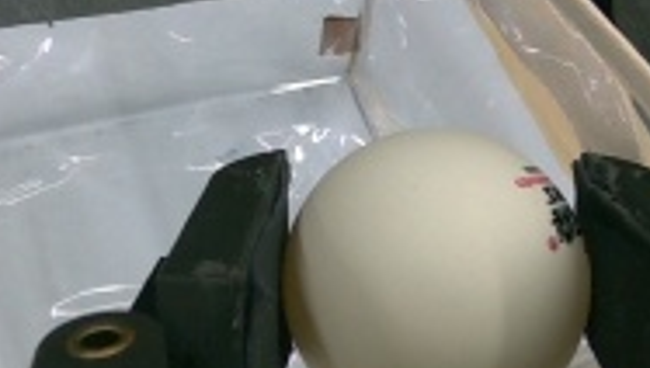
At what distance from the camera does the spot at x=50, y=126 appear?
Answer: Around 37.7 cm.
Estimate how far from the lens the bag at x=67, y=154 is.
Answer: Around 37.3 cm.
How far is the spot at x=578, y=123 from me, looking through this camera?
Answer: Around 24.0 cm.
Between the bag at x=67, y=154 and the spot at x=547, y=161, how far is it?
Answer: Around 25.8 cm.
How far does the white ping-pong ball at x=436, y=282 lie from the point of view of this shot?
Answer: Around 8.8 cm.
In terms of distance from the camera, does the spot at x=547, y=161 exceed the spot at x=540, y=300?
Answer: Yes.
